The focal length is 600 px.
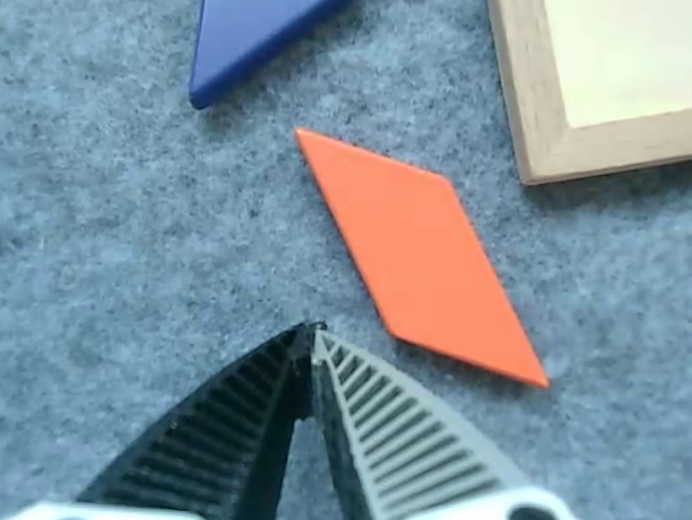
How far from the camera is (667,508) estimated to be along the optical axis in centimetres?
12.8

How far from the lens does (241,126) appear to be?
134mm

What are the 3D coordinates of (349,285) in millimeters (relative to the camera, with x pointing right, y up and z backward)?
(1, -6, -132)

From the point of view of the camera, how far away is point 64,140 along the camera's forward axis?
135 millimetres

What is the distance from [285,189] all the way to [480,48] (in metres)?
0.054

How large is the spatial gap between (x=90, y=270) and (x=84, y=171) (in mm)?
22

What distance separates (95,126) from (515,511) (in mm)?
116

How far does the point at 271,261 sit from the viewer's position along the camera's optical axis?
0.437 ft

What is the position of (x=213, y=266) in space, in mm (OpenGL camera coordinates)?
(-30, -1, -134)

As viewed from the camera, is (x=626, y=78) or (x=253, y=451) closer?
(x=253, y=451)

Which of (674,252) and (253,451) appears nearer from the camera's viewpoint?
(253,451)

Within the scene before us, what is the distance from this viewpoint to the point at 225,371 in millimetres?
109

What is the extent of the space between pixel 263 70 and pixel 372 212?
0.138 feet

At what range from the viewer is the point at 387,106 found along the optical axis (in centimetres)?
13.3

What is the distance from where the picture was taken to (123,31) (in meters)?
0.135

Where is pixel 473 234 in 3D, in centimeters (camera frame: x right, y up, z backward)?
(2.6, 0.5, -12.2)

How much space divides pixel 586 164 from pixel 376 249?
0.046 metres

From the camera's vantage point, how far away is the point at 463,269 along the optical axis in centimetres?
12.2

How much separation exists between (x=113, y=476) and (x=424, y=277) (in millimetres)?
67

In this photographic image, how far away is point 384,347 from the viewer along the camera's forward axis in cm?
13.2
